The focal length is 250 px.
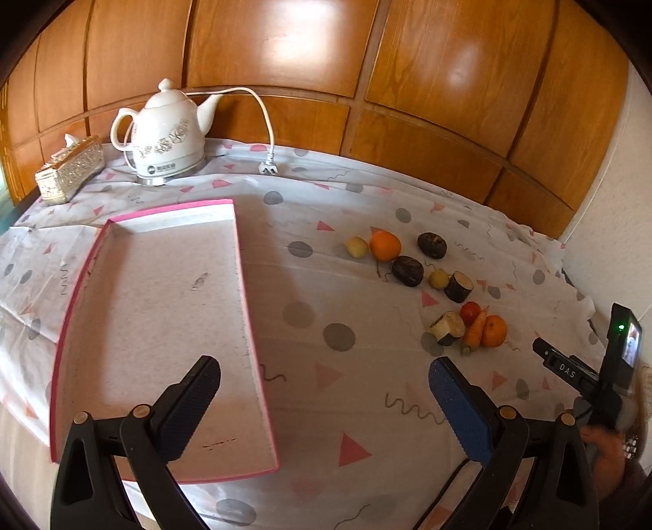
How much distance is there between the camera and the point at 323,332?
0.728 feet

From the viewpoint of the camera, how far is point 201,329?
19.5cm

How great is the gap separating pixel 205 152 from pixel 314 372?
0.484 meters

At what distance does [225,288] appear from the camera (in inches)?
9.06

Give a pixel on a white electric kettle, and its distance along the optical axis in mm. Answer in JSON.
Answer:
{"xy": [167, 138], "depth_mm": 303}

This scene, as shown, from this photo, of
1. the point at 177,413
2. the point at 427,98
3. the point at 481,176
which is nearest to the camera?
the point at 177,413

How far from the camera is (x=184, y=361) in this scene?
0.173 meters

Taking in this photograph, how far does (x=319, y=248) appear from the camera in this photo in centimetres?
30.0

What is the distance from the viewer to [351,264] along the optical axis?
29.4cm

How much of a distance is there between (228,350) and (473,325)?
252 millimetres

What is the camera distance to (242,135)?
447 millimetres

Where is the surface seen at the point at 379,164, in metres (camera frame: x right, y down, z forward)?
(0.120, -0.258, 0.488)

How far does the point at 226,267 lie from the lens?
24.7cm

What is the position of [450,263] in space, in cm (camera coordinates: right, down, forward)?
(19.6, -3.2, 35.4)

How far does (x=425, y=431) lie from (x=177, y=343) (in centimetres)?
22.1

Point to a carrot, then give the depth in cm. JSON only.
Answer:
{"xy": [474, 331], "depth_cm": 23.8}

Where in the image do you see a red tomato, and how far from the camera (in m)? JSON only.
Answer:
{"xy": [470, 312], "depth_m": 0.263}

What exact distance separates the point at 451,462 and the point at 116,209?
20.94 inches

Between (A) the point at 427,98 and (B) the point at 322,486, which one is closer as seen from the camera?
(B) the point at 322,486

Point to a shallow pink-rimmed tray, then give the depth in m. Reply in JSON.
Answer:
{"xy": [170, 312], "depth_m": 0.198}

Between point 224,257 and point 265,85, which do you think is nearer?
point 224,257

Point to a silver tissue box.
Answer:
(69, 169)
